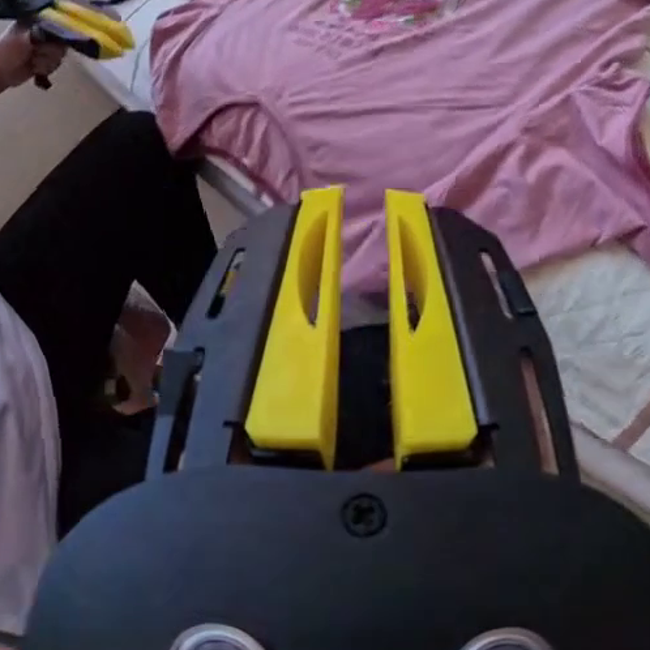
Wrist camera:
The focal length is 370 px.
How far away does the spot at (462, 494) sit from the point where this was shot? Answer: I'd say 5.2 centimeters.
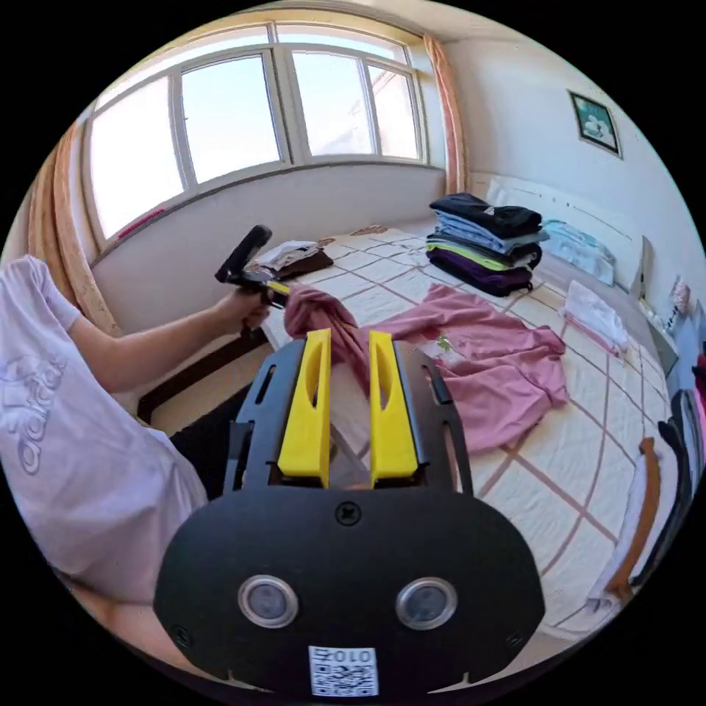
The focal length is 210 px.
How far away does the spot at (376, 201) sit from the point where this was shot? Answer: I'd say 126.0 centimeters.
